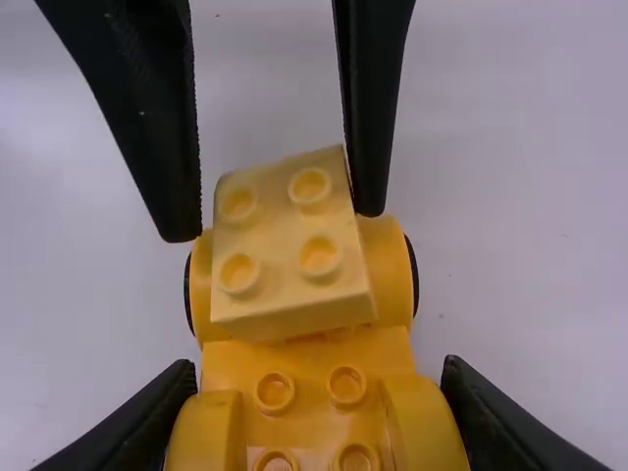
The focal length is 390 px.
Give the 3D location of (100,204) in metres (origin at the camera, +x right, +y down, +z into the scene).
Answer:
(-0.087, -0.014, 0.156)

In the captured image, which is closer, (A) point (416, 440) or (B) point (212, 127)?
(A) point (416, 440)

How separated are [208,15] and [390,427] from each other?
10.70 inches

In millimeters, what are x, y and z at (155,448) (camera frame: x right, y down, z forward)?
(-30, 39, 71)

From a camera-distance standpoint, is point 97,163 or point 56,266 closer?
point 56,266

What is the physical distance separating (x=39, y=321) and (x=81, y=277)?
19mm

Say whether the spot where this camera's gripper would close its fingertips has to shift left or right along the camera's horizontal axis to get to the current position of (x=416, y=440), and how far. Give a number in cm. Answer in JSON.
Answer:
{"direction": "right", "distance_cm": 1.8}

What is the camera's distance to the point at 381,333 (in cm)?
9.3

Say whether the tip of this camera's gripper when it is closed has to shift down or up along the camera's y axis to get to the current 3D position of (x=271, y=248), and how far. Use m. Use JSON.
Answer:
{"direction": "up", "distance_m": 0.033}

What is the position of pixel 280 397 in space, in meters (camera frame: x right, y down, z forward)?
(-0.008, 0.036, 0.086)

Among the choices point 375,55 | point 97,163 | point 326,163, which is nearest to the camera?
point 375,55

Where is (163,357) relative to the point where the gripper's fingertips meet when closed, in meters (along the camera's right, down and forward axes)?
(-0.047, 0.001, 0.021)

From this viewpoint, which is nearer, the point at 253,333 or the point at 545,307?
the point at 253,333

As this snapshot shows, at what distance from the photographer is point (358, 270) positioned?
0.079m

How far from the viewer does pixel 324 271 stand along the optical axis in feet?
0.257

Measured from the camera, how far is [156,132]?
73 mm

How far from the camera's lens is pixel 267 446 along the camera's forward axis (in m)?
0.080

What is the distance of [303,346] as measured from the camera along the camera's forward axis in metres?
0.092

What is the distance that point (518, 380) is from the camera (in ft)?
0.348

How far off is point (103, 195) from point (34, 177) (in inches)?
1.51

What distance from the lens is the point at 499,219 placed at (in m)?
0.140

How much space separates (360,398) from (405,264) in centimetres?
3.4

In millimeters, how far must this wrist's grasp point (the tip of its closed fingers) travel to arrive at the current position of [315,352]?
9

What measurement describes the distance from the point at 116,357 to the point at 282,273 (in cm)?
7.1

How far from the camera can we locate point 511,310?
0.118 m

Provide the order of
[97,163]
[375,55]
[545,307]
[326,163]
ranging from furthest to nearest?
[97,163] > [545,307] > [326,163] > [375,55]

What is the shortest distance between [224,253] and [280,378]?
31 mm
